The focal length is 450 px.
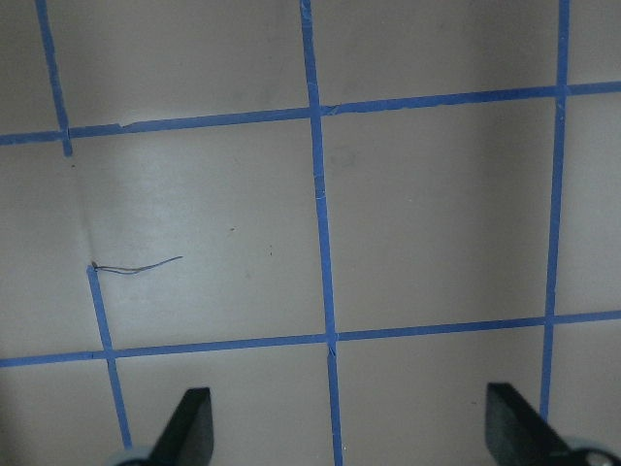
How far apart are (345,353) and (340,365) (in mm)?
16

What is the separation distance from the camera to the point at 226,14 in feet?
1.362

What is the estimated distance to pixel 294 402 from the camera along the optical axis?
514 mm

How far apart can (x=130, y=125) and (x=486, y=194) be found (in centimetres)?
36.2

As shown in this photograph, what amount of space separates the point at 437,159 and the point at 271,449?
0.381m

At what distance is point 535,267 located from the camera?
47.8cm

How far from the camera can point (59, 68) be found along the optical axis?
425 mm

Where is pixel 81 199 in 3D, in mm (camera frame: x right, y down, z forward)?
(-239, -31, 455)

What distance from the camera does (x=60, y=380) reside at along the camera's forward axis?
0.504 metres

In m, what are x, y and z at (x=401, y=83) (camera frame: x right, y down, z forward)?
(0.082, -0.141, 0.432)

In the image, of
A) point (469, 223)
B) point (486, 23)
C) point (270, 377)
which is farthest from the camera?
point (270, 377)

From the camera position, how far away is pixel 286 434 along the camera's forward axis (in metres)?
0.525

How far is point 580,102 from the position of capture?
437 mm

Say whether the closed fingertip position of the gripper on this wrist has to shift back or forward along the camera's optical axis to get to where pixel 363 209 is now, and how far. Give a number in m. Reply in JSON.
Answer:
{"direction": "forward", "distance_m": 0.301}

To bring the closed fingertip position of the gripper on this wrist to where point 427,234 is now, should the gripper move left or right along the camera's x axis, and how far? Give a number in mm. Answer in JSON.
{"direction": "right", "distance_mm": 105}

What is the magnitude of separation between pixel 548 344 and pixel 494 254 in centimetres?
12.6

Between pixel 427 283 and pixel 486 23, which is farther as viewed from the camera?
pixel 427 283

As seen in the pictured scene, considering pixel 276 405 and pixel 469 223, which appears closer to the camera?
pixel 469 223

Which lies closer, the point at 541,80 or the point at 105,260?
the point at 541,80

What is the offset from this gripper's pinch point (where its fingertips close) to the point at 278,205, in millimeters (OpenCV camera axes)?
(-49, -85, 300)

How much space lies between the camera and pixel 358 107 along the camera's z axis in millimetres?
437

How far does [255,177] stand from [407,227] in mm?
164

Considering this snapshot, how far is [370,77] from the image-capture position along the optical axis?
0.430m

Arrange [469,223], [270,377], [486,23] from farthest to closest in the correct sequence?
1. [270,377]
2. [469,223]
3. [486,23]

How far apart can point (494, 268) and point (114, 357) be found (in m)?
0.426

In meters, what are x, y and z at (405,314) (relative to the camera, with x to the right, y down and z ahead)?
(0.097, 0.092, 0.490)

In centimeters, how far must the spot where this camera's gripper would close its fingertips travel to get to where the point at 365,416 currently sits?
39.5
